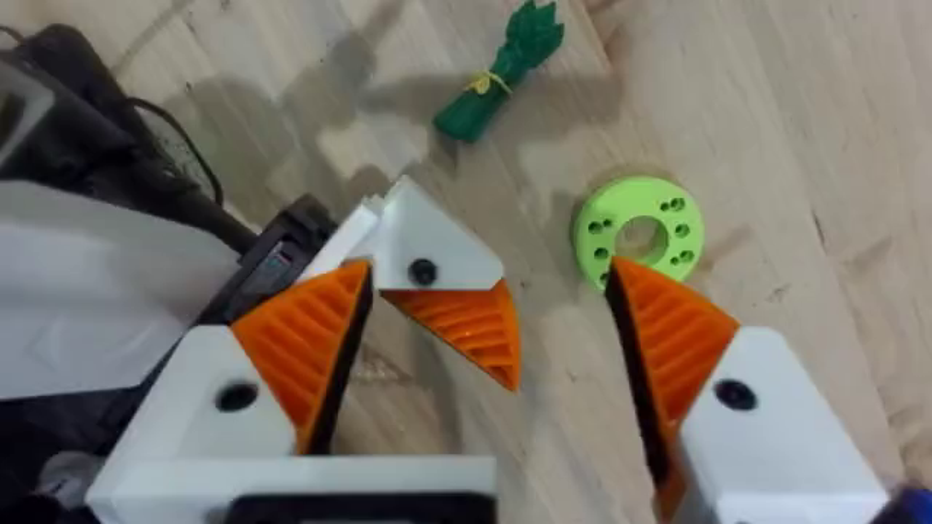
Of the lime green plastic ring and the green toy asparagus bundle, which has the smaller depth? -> The green toy asparagus bundle.
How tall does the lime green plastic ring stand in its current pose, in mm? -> 21 mm.
